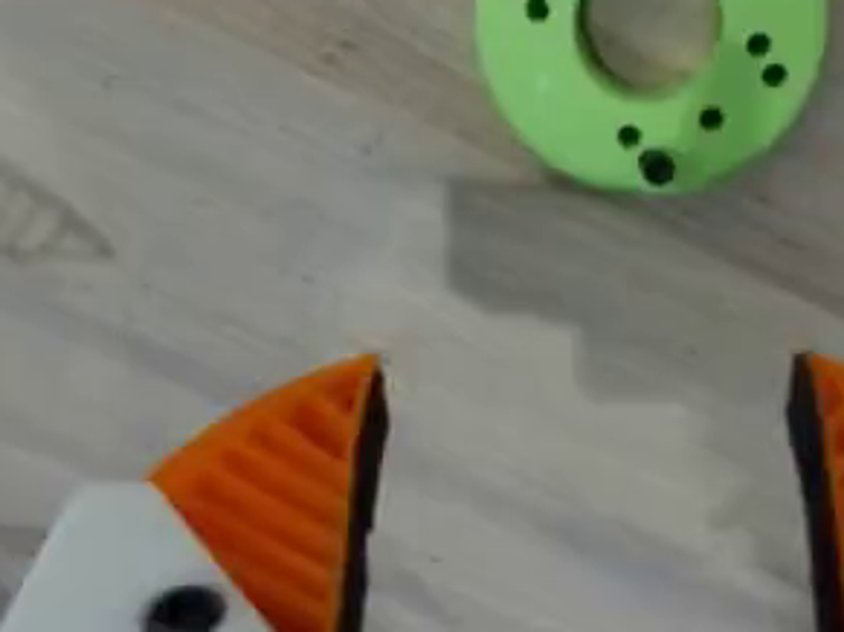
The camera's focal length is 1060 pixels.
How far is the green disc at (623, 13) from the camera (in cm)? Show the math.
True size ≈ 8.7 cm
Edge pixels: (477, 13), (825, 13)
Size in pixels = 825 − 477 = 348 px
Distance from the camera = focal length × true size / size in pixels = 1060 × 8.7 / 348 = 26.5 cm
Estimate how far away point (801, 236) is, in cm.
30.3
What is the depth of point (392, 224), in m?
0.313
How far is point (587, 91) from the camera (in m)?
0.273
